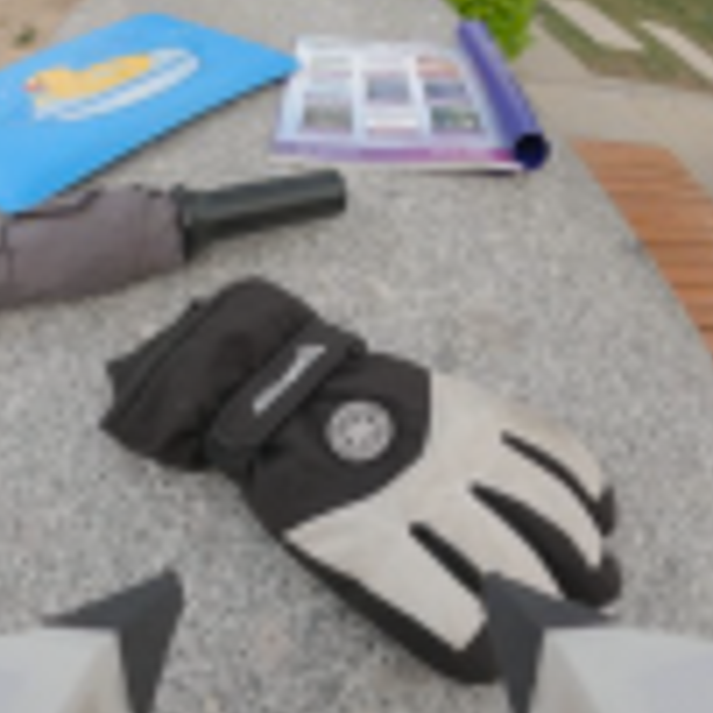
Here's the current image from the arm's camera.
Is pixel x=17, y=45 located more distant from the camera compared to pixel x=660, y=349?
[A] Yes
[B] No
[A]
Need depth of pixel x=412, y=335 from the camera.
[A] 732 millimeters
[B] 3035 millimeters
[C] 1491 millimeters
[D] 360 millimeters
[D]
What depth would a depth sensor at the camera report for pixel x=314, y=575?
[A] 495 millimeters
[B] 244 millimeters
[B]
Pixel x=490, y=434 — depth?
[A] 264 millimeters
[B] 398 millimeters
[C] 599 millimeters
[A]
For this image, determine the depth of pixel x=67, y=525.
[A] 740 millimeters
[B] 259 millimeters
[C] 522 millimeters
[D] 368 millimeters
[B]
